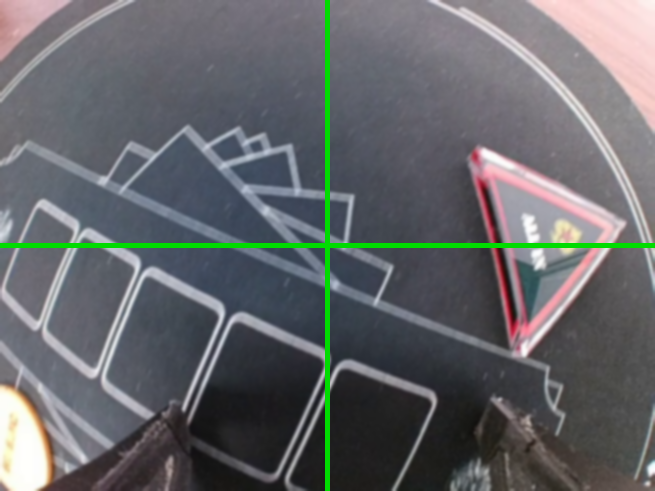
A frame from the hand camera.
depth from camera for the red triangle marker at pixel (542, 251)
10.2 cm
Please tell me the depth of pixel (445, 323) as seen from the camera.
10.2 cm
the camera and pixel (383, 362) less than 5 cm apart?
No
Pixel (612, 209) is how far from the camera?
11.1 cm
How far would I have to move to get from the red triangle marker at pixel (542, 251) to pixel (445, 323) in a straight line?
4.2 cm
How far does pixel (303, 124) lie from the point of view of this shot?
12.0 cm
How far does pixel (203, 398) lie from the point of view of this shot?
9.6 cm
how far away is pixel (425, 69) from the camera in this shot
12.7 cm
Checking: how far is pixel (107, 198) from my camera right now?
11.3 cm
